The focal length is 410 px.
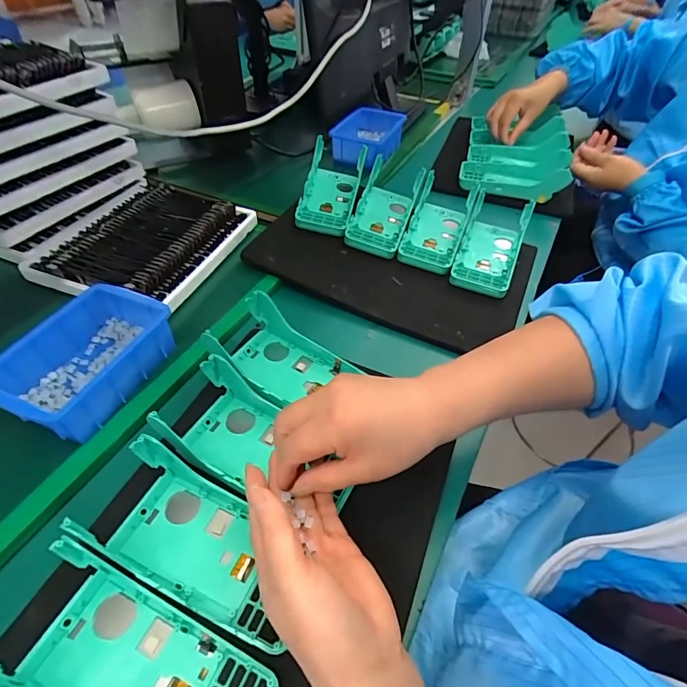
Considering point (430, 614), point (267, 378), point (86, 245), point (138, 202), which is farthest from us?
point (138, 202)

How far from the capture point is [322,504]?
304mm

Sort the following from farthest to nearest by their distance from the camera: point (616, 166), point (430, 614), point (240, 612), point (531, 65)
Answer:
point (531, 65), point (616, 166), point (430, 614), point (240, 612)

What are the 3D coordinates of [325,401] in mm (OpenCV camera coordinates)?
(-12, 39, 278)

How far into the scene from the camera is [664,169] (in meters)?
0.673

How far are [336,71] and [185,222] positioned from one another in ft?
1.161

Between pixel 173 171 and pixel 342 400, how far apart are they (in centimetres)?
64.9

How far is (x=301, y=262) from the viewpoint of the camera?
0.530 m

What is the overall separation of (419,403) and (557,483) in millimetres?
223

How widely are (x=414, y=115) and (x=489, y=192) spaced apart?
291 mm

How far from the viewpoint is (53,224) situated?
55.0cm

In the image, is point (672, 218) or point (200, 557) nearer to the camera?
point (200, 557)

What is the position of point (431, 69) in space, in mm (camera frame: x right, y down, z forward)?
(242, -756, 1142)

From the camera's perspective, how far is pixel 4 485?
356 millimetres

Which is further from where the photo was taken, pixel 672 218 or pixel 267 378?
pixel 672 218

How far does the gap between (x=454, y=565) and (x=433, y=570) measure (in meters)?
0.052

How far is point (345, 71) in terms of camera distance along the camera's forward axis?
26.74 inches

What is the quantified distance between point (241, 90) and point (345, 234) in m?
0.368

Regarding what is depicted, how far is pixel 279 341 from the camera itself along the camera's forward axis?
17.85 inches

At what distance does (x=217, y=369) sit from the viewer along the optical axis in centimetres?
38.7

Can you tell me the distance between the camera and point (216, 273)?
526 millimetres

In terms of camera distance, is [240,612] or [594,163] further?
[594,163]

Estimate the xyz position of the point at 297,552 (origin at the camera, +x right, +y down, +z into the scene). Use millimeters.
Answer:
(-25, 116, 230)
